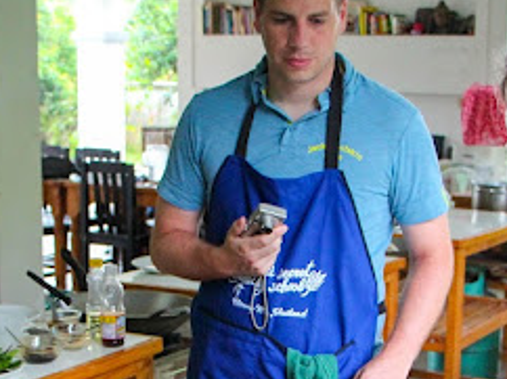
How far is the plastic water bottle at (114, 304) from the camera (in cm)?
296.1
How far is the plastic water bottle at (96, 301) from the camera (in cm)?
311.1
